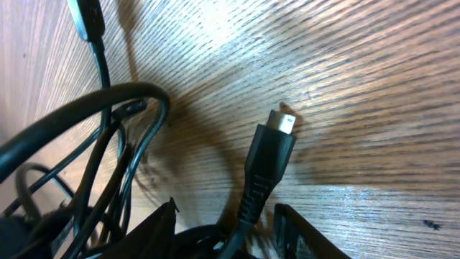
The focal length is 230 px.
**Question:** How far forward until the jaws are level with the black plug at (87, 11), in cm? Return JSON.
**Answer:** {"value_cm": 4.6}

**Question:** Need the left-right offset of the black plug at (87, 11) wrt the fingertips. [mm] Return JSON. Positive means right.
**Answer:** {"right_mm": -64}

